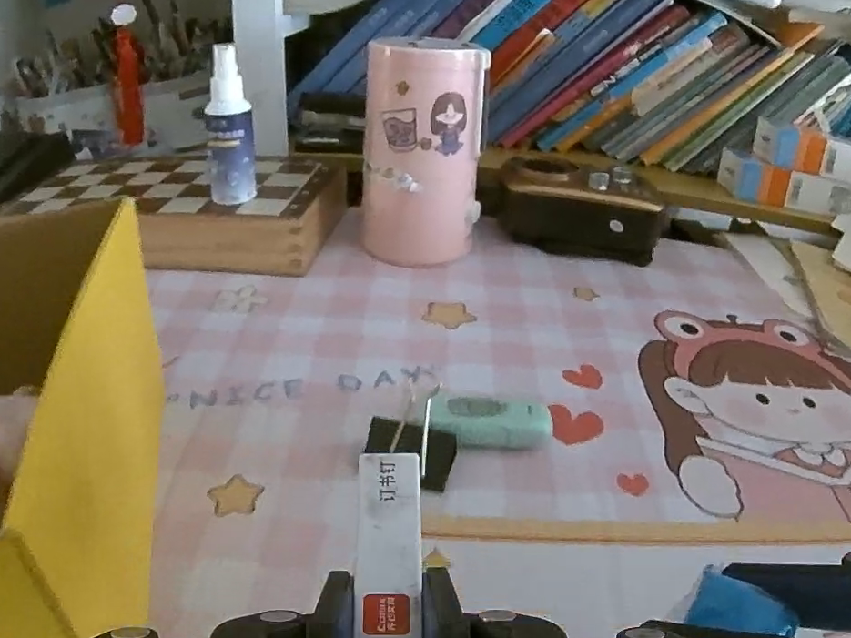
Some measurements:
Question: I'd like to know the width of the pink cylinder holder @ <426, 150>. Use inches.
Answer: 3.2 in.

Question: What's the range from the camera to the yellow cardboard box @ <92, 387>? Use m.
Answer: 0.209 m.

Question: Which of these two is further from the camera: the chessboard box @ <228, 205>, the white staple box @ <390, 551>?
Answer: The chessboard box.

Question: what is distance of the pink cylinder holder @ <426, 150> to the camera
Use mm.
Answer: 435 mm.

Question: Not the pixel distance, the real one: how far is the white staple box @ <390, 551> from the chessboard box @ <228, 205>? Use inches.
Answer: 15.1 in.

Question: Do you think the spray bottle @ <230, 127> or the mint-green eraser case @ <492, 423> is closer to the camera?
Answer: The mint-green eraser case.

